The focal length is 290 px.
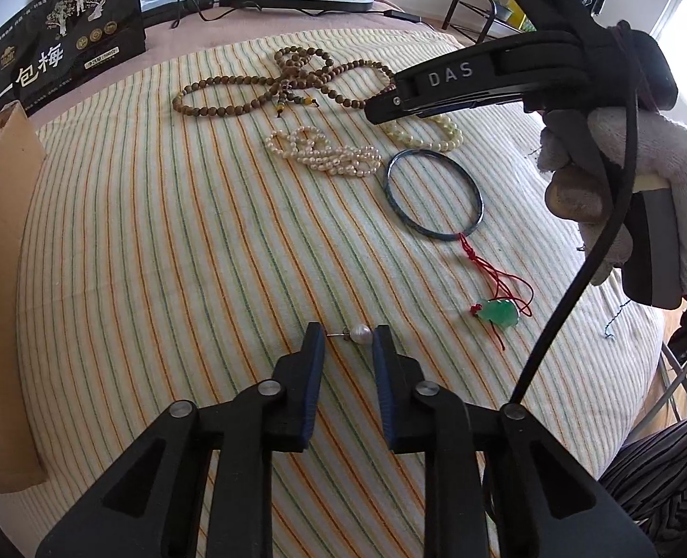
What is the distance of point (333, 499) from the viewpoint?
98 mm

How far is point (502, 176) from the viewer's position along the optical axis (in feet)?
0.631

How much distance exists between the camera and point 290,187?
0.151 metres

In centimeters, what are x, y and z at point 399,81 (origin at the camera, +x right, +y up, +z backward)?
(2.4, 8.3, -10.1)

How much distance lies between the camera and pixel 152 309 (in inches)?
4.43

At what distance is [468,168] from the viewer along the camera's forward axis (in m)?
0.187

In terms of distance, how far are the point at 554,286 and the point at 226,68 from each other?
0.310 metres

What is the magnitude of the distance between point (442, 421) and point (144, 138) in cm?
22.2

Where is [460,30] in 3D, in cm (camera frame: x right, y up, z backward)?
(72.5, 150.7, -118.7)

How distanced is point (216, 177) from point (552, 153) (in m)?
0.173

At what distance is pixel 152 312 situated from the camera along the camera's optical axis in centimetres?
11.2

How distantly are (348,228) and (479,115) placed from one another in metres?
0.195

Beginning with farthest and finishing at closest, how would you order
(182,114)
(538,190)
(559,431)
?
(538,190) > (182,114) > (559,431)

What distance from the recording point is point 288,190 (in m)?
0.150

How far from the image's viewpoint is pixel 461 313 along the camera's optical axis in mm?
142

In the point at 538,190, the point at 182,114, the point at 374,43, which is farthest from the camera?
the point at 374,43

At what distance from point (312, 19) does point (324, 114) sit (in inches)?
9.90

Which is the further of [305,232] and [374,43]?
[374,43]

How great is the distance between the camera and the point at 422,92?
0.323 feet

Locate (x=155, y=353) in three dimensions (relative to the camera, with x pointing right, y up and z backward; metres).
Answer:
(-0.082, -0.034, -0.106)

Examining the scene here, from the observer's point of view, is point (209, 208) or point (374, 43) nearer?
point (209, 208)

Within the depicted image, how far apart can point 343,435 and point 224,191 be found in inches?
5.21

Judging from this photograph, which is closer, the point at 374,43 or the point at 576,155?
the point at 576,155
